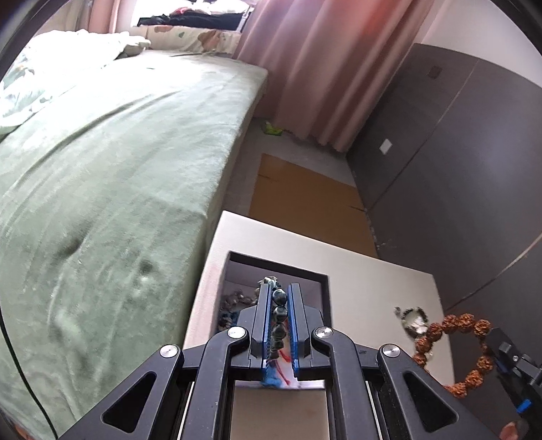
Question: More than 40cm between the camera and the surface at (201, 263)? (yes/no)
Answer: No

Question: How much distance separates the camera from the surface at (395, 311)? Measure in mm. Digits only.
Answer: 279

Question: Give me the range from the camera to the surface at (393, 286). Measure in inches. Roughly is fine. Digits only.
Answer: 12

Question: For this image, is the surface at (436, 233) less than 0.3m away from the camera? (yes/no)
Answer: No

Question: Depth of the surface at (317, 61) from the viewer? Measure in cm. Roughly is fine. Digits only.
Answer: 111

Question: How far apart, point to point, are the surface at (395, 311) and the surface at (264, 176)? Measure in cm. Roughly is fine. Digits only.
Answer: 96

